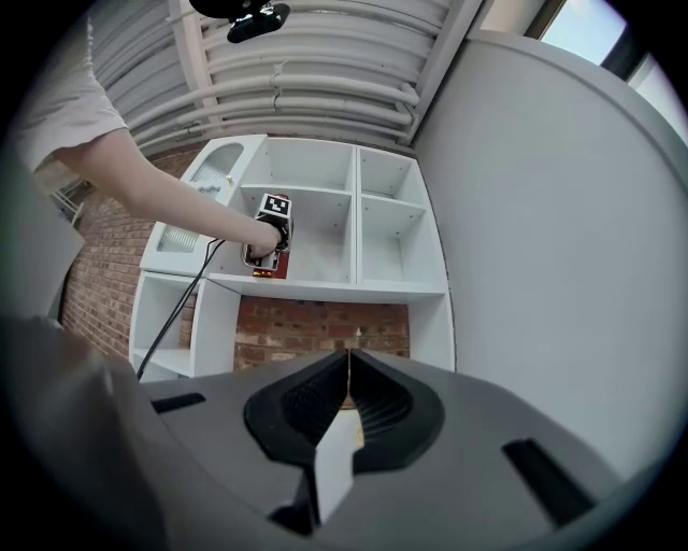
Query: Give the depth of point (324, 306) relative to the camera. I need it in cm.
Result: The depth is 68.3 cm.
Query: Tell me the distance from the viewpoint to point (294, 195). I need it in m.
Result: It's about 0.510 m away.
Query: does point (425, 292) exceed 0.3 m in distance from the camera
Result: Yes.
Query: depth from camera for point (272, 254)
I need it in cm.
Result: I'd say 35.4 cm.
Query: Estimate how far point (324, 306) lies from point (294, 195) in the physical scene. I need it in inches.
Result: About 17.8 in, straight-line.
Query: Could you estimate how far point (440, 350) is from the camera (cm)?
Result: Estimated at 45.8 cm.
